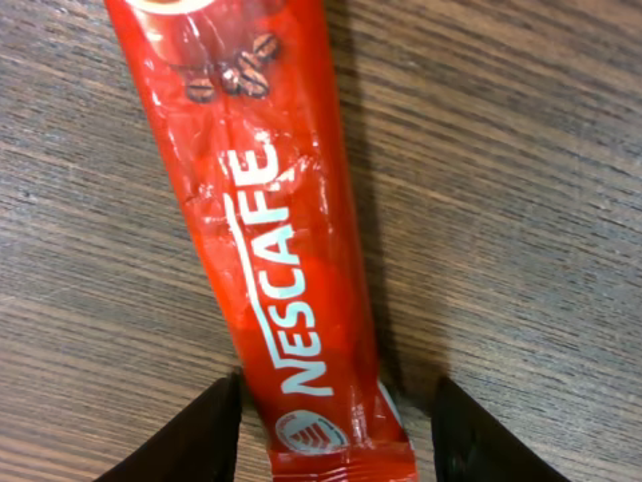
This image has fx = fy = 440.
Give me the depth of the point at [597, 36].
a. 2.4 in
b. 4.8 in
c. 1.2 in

a

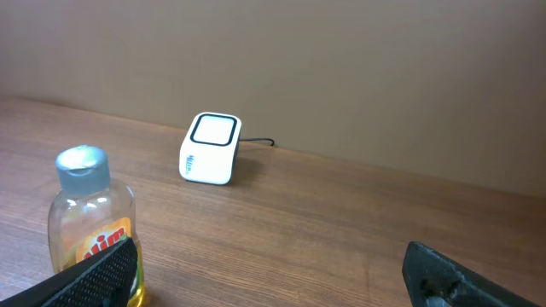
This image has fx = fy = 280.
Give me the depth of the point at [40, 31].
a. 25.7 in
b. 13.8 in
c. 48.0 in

a

